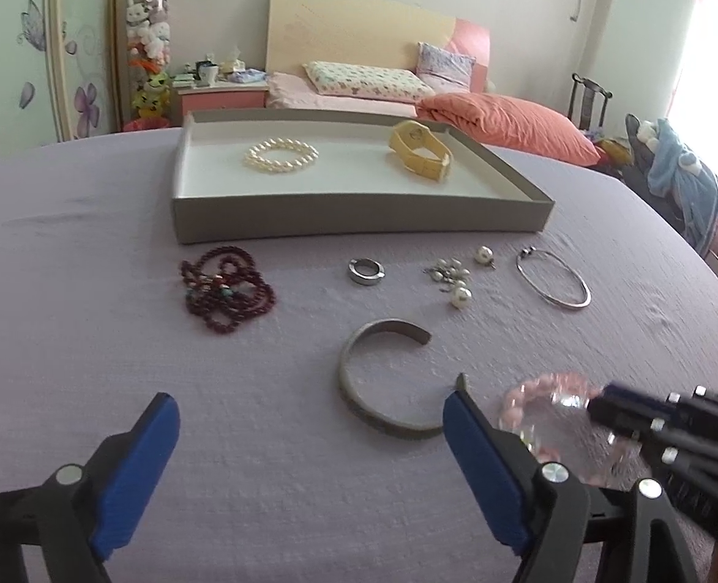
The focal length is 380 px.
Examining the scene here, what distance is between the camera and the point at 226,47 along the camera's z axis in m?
1.734

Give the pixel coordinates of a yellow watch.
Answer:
(422,151)

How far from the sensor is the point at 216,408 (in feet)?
0.499

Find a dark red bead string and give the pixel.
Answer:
(225, 294)

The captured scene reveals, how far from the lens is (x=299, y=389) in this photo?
0.557 ft

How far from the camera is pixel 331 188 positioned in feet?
1.044

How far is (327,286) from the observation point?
0.740 feet

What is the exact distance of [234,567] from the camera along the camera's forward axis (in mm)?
104

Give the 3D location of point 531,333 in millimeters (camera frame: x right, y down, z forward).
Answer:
(116, 27, 231)

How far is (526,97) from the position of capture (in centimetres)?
254.5

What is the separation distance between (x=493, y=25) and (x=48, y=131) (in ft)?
8.976

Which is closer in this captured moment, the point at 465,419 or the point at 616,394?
the point at 465,419

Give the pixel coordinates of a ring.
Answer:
(366, 271)

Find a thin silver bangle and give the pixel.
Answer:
(552,282)

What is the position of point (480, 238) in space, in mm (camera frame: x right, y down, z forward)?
(103, -44, 306)

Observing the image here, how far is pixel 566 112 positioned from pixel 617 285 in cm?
332.1

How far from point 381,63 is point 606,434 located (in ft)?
7.818

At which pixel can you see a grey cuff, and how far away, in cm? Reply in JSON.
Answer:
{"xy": [381, 383], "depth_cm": 18.1}

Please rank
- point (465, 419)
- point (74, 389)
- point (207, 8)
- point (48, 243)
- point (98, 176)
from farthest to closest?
point (207, 8) → point (98, 176) → point (48, 243) → point (74, 389) → point (465, 419)

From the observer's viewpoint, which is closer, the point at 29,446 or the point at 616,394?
the point at 29,446

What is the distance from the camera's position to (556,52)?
2.318 meters

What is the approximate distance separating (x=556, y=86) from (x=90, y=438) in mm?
3529

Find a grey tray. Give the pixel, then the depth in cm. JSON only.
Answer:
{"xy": [350, 216], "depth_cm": 25.7}
